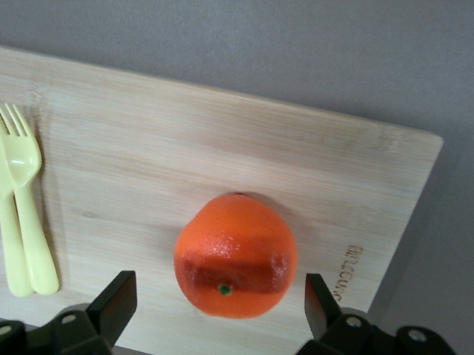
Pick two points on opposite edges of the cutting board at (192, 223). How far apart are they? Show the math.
Physical size ≈ 26.5 cm
Edges: (35, 192), (389, 263)
Size in pixels = √((389 − 35)² + (263 − 192)²) = 361 px
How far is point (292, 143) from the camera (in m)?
0.182
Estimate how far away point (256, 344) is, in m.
0.243
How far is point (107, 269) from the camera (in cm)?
23.2
